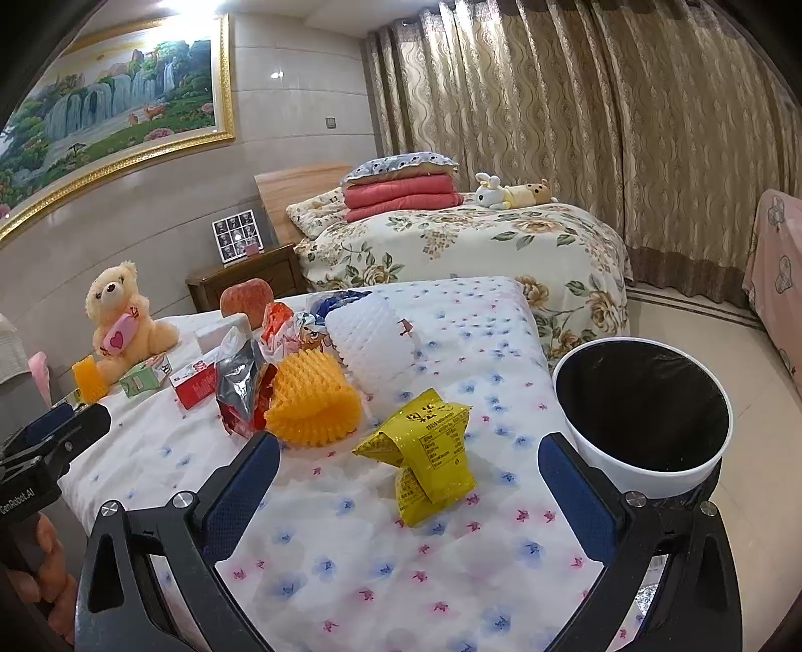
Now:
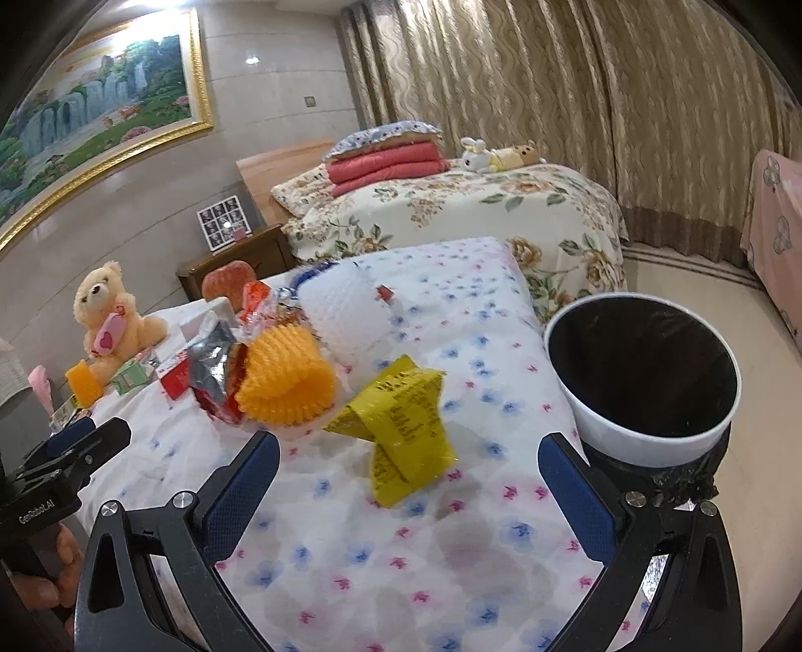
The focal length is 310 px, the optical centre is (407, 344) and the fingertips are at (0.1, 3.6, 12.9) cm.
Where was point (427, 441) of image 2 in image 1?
[451, 467]
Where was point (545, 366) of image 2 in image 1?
[553, 404]
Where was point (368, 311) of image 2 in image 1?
[394, 344]
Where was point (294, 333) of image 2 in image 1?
[322, 358]
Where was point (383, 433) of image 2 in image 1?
[415, 459]
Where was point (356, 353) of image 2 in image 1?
[378, 383]
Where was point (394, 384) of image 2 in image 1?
[424, 415]
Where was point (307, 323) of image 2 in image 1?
[332, 350]
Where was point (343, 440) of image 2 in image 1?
[366, 463]
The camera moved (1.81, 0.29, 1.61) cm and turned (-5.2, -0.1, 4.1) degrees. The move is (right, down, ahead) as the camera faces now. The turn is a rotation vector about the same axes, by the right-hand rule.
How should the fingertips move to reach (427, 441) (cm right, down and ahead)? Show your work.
In image 1: (451, 467)
Lens distortion: too large to triangulate
Depth ≈ 14.3 cm
Right of the camera = (x - centre x) × depth / focal length = (427 - 407) × 14.3 / 310 = 0.9 cm
Down from the camera = (y - centre y) × depth / focal length = (441 - 344) × 14.3 / 310 = 4.5 cm
From the fingertips = (right, down, depth) - fingertips = (0.9, 4.5, 14.3) - (0.1, 3.6, 12.9) = (0.8, 0.9, 1.4) cm
Is that point where the fingertips would close? maybe
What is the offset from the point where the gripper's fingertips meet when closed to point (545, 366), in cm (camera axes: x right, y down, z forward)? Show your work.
In image 1: (553, 404)
Lens distortion: too large to triangulate
Depth ≈ 20.3 cm
Right of the camera ≈ 9.7 cm
Down from the camera ≈ 1.6 cm
From the fingertips = (right, down, depth) - fingertips = (9.7, 1.6, 20.3) - (0.1, 3.6, 12.9) = (9.6, -2.0, 7.4) cm
Is that point where the fingertips would close? no
